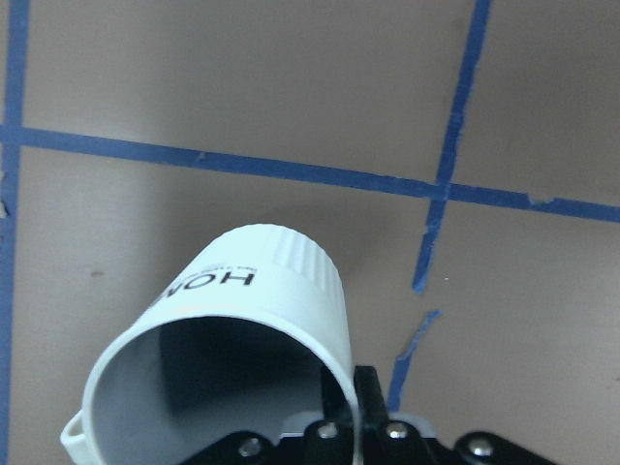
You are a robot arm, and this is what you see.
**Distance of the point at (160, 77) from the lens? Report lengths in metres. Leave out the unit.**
0.240

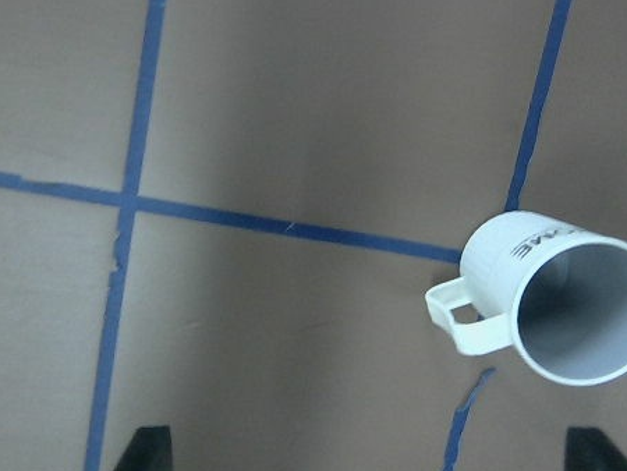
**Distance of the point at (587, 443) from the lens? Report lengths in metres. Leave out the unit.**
0.137

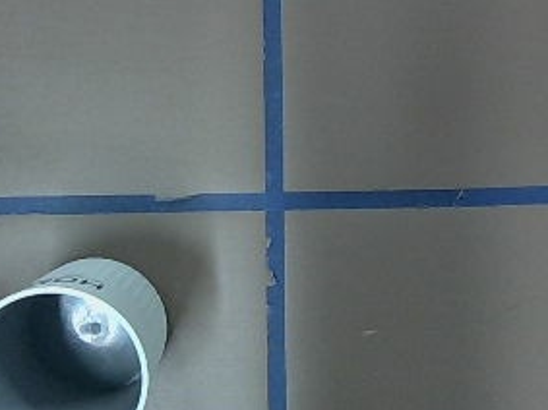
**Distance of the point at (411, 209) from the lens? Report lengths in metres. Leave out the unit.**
0.487

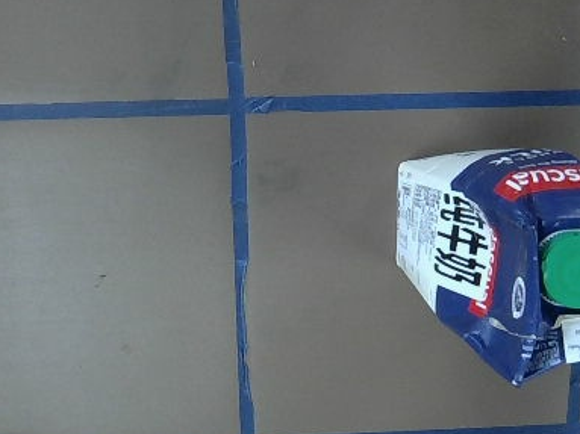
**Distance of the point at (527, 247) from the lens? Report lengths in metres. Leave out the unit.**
0.286

